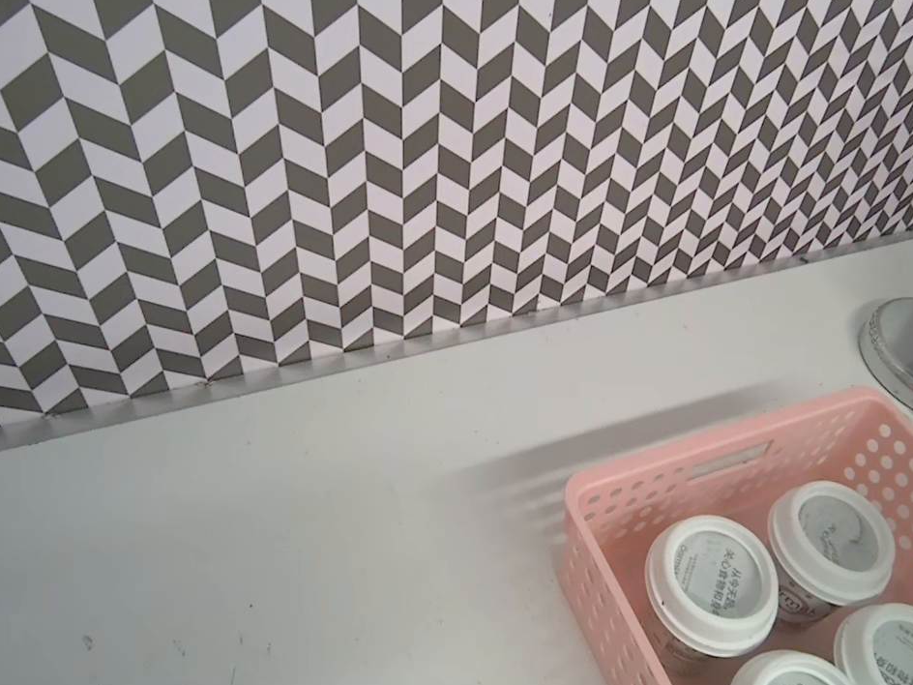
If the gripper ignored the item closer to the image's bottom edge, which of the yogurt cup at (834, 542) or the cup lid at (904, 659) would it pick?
The yogurt cup.
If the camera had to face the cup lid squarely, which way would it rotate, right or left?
Right.
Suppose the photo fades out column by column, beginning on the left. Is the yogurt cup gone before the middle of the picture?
No.
